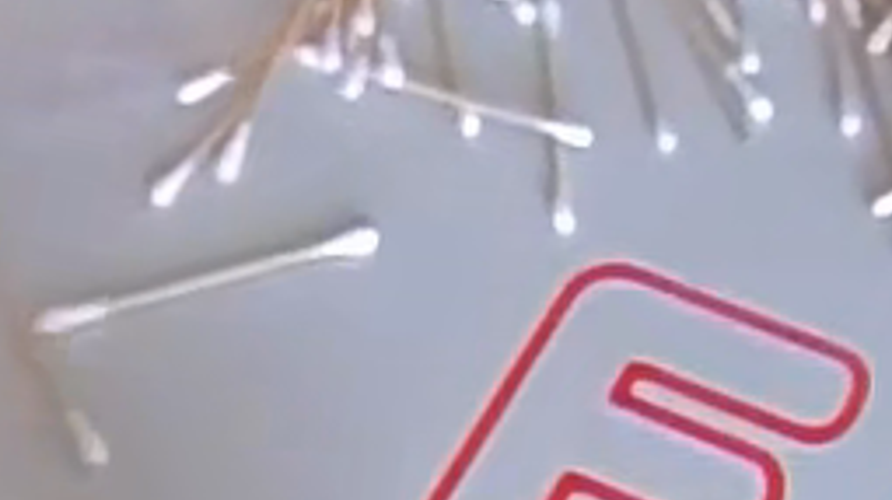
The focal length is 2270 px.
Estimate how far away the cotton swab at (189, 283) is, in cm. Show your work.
Edges: (32, 327), (380, 238)
Real size ≈ 7.6 cm
Apparent size = √((380 - 32)² + (327 - 238)²) = 359 px
Distance = focal length × real size / apparent size = 2270 × 7.6 / 359 = 48.1 cm
